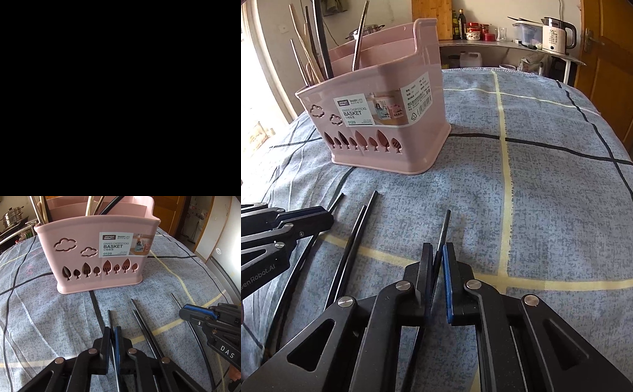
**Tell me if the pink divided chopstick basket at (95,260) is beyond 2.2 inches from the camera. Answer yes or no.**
yes

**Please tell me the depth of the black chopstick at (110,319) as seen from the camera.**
5.3 inches

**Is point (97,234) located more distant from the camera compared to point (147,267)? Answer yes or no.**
no

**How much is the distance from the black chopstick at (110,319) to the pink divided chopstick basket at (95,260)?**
3.0 inches

